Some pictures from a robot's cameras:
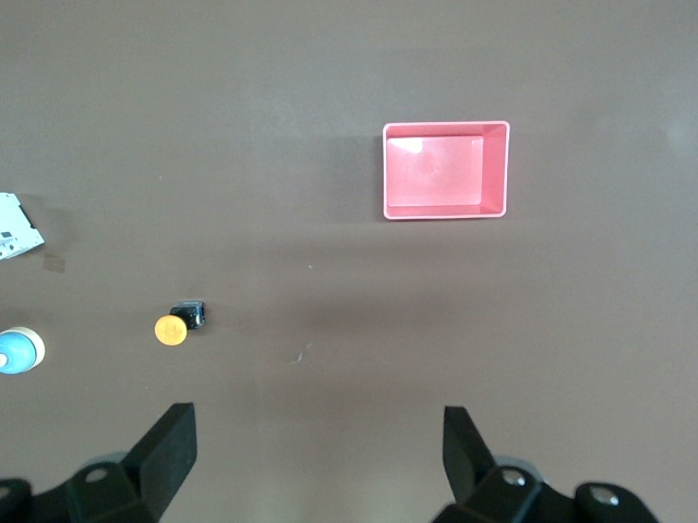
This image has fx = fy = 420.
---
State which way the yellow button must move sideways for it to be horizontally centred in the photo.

right

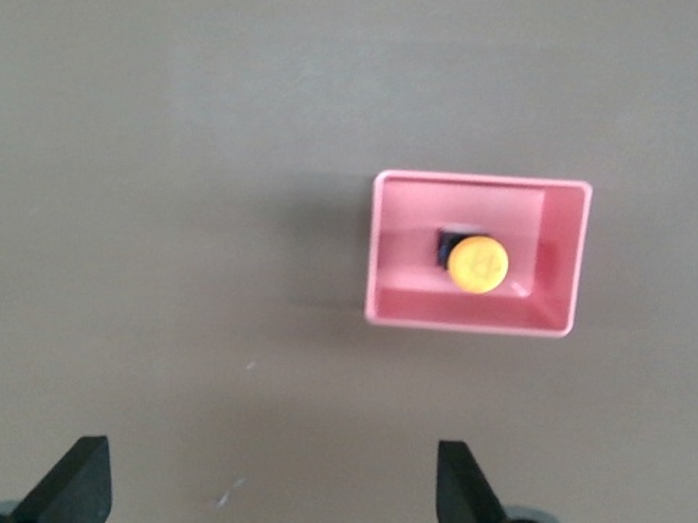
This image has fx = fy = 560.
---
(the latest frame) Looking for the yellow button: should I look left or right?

right

